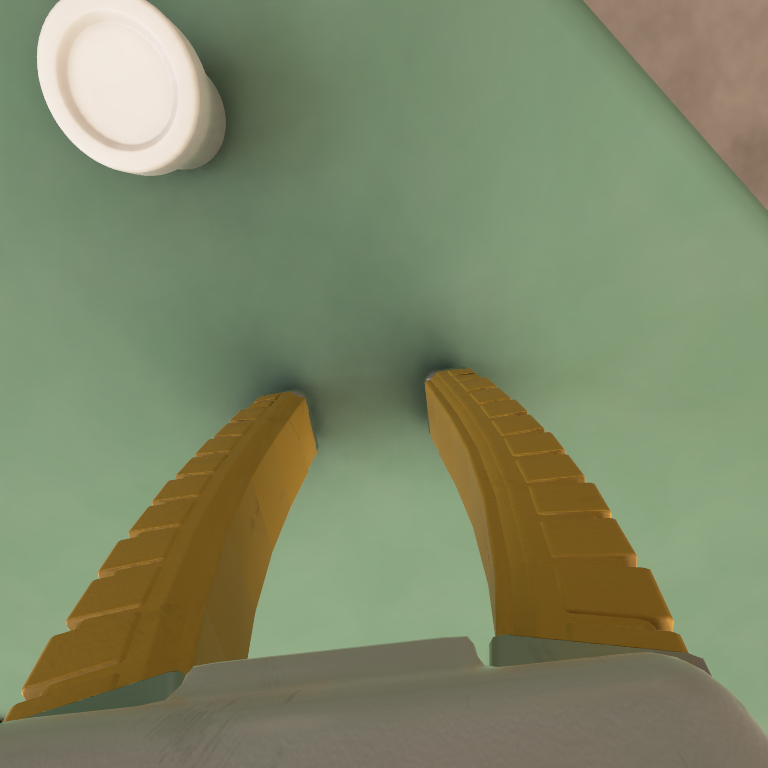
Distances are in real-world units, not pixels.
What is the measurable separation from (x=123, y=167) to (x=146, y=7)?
0.04 metres

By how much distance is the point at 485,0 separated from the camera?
0.13 m

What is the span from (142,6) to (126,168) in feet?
0.12

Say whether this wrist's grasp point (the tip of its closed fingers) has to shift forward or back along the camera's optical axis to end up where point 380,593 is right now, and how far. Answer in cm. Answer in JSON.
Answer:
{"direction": "forward", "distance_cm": 4.8}

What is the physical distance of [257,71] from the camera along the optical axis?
0.14m

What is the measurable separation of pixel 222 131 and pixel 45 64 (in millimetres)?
46

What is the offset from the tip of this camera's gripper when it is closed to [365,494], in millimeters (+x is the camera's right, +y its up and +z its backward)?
(-3, -38, -26)

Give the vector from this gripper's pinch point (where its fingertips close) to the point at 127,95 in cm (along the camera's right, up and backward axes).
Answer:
(-6.1, 8.8, 5.9)

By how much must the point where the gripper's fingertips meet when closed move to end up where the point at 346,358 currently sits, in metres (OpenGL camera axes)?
(-0.009, 0.023, -0.002)

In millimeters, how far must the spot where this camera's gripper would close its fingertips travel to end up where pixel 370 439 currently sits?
20

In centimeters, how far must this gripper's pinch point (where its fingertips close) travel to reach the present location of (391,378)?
1.8

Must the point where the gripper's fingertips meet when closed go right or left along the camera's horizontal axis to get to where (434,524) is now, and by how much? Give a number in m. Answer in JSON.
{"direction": "right", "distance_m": 0.030}

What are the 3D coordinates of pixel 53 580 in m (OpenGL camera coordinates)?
(-0.166, -0.099, -0.210)

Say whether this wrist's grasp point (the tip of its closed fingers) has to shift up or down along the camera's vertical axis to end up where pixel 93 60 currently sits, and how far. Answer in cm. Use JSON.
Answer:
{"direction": "up", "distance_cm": 9.5}

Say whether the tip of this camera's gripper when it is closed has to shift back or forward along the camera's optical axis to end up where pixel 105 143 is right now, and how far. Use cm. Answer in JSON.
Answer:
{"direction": "back", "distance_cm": 5.6}

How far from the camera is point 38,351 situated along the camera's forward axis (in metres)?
0.17

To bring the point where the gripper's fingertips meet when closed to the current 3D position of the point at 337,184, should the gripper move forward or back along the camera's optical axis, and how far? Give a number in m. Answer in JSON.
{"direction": "back", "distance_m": 0.021}

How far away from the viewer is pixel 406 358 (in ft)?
0.56

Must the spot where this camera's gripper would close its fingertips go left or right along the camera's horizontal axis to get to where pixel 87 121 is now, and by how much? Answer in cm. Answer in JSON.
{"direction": "left", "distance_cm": 7.3}

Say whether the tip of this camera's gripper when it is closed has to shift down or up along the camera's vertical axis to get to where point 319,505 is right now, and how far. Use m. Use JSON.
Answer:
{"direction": "down", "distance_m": 0.044}
